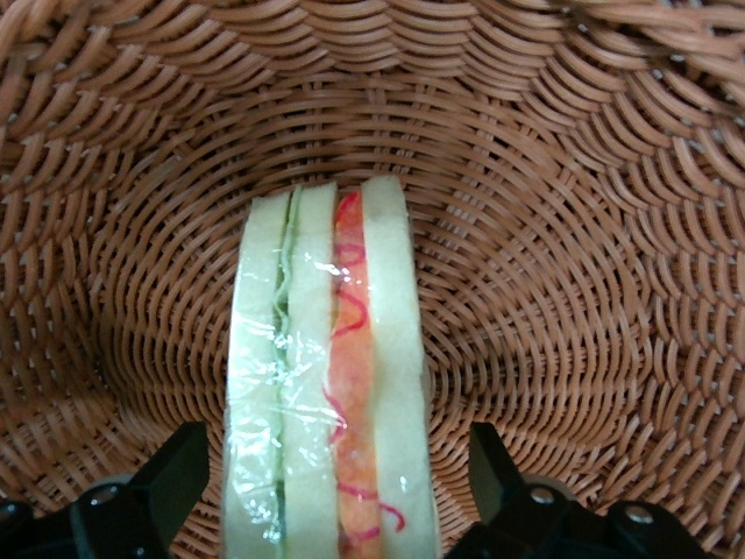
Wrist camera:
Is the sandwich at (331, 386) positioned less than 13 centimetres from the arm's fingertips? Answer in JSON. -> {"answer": true}
